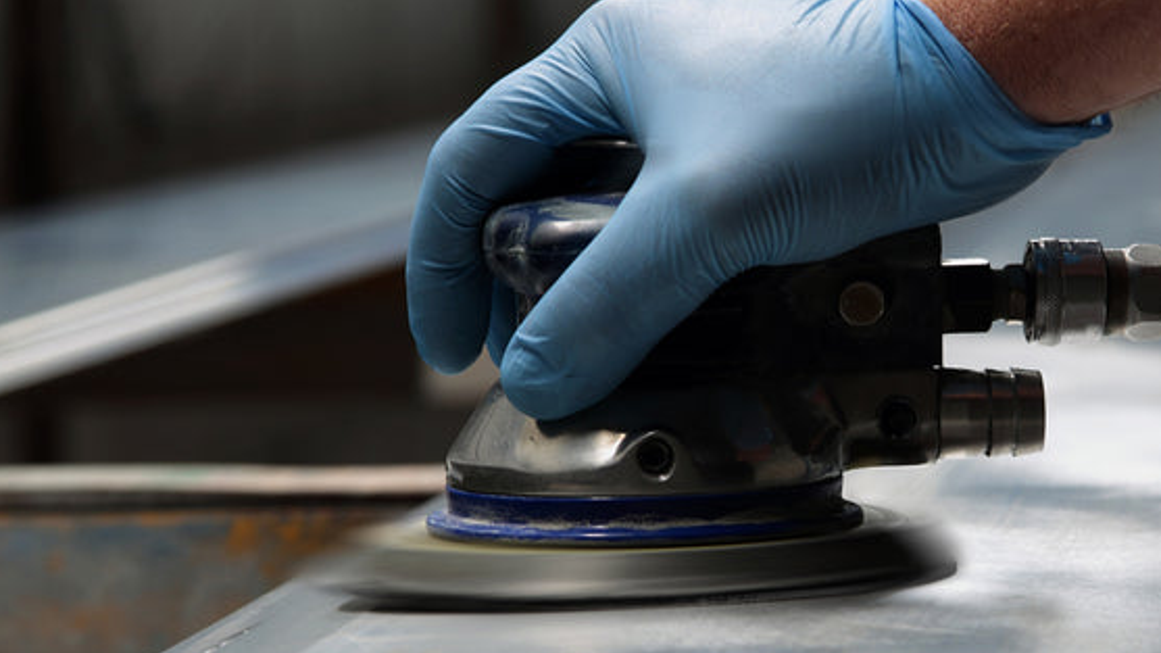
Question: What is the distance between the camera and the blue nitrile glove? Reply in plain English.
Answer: That's 0.719 meters.

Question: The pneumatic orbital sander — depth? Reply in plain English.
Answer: I'd say 0.735 meters.

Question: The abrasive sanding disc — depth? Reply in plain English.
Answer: Looks like 0.721 meters.

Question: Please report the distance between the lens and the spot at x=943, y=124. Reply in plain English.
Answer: About 0.737 meters from the camera.

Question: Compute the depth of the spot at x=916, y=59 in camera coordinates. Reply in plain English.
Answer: I'd estimate 0.732 meters.

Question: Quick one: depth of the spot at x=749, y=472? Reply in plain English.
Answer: 0.733 meters from the camera.

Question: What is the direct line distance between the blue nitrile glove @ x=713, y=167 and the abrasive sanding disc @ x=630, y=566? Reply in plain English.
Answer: 0.095 meters or so.

